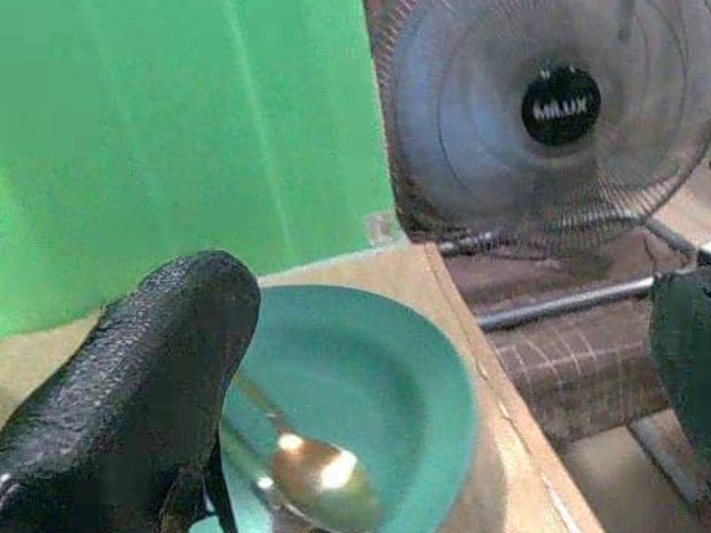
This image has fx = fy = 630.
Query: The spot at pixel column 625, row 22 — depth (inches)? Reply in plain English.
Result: About 26.3 inches from the camera.
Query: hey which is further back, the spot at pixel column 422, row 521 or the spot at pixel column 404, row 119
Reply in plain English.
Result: That's the spot at pixel column 404, row 119.
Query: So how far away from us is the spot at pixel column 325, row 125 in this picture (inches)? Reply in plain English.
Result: About 17.1 inches.
